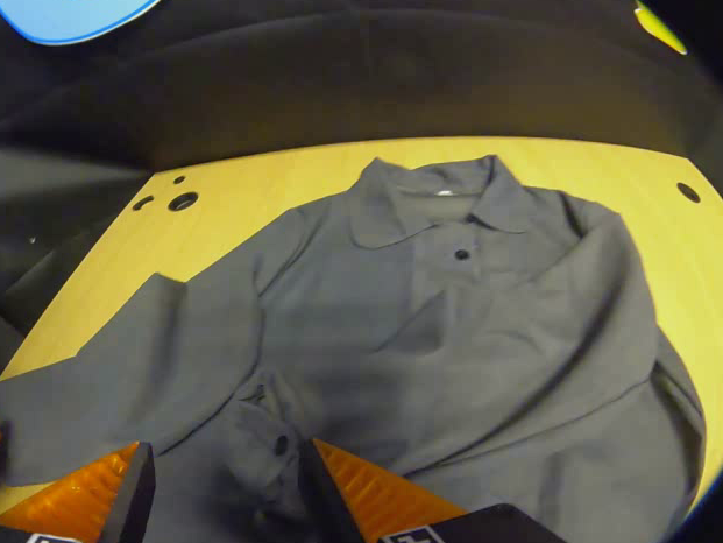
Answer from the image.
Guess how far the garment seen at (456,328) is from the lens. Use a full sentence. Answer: Along the camera's viewing axis, the garment seen at (456,328) is 29.1 cm out.
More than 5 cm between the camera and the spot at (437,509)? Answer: yes
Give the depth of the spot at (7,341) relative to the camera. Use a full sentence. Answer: The camera sees the spot at (7,341) at a depth of 56.7 cm.
